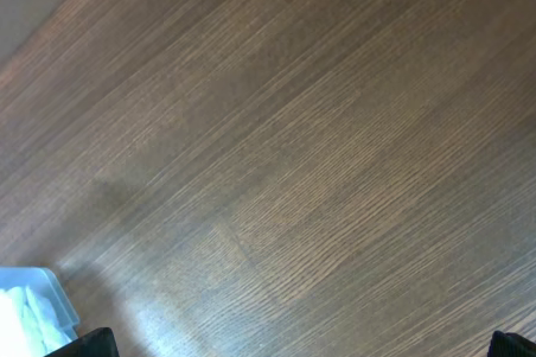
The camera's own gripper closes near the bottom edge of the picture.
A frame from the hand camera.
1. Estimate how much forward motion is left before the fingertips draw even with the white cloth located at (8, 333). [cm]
17.3 centimeters
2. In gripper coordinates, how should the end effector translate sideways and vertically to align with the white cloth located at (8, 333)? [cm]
Left 25.6 centimeters; down 15.9 centimeters
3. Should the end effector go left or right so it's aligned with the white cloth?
Left
